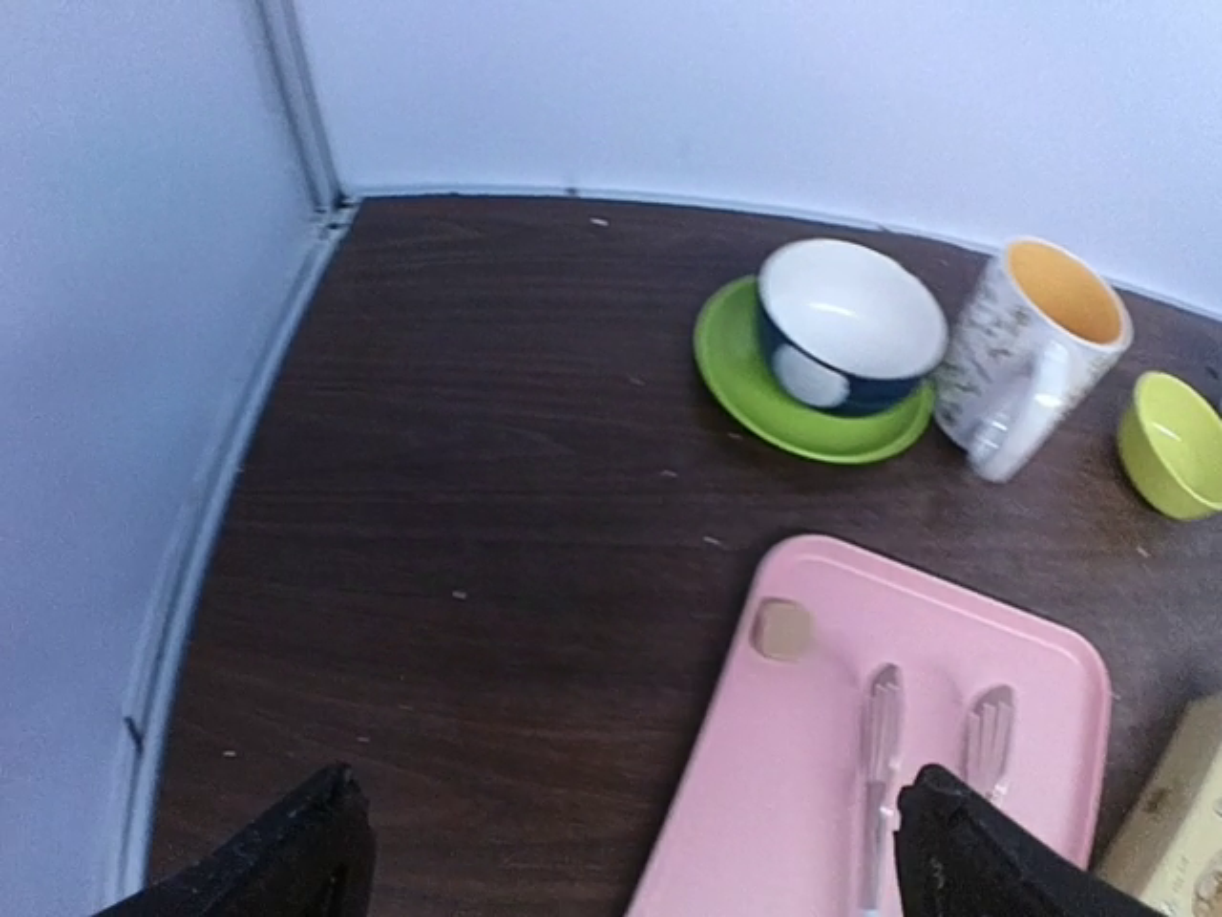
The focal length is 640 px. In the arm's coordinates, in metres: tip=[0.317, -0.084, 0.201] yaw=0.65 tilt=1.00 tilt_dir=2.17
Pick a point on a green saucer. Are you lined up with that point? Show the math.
Green saucer: at (736, 373)
Going straight down, the gripper lands at: (601, 831)
Gap right in the image ≈ 0.074 m
Gap up in the image ≈ 0.249 m
Image right, in the arm's axes = (cos(yaw), sin(yaw)) = (cos(0.65), sin(0.65)) = (0.796, 0.605)
Image up, in the arm's axes = (-sin(yaw), cos(yaw)) = (-0.605, 0.796)
Move = gap right · image right + gap up · image up = 0.074 · (0.796, 0.605) + 0.249 · (-0.605, 0.796) = (-0.092, 0.243) m
New position = tip + move = (0.317, -0.084) + (-0.092, 0.243) = (0.225, 0.159) m
Distance to move = √((-0.092)² + 0.243²) = 0.260 m
Lined up (within 0.02 m)? 0.260 ≥ 0.02, so no
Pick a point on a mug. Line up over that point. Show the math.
Mug: at (1041, 329)
Going straight down, the gripper lands at: (601, 831)
Gap right in the image ≈ 0.214 m
Gap up in the image ≈ 0.208 m
Image right, in the arm's axes = (cos(yaw), sin(yaw)) = (cos(0.65), sin(0.65)) = (0.796, 0.605)
Image up, in the arm's axes = (-sin(yaw), cos(yaw)) = (-0.605, 0.796)
Move = gap right · image right + gap up · image up = 0.214 · (0.796, 0.605) + 0.208 · (-0.605, 0.796) = (0.045, 0.295) m
New position = tip + move = (0.317, -0.084) + (0.045, 0.295) = (0.362, 0.211) m
Distance to move = √(0.045² + 0.295²) = 0.298 m
Lined up already (within 0.02 m)? 0.298 ≥ 0.02, so no
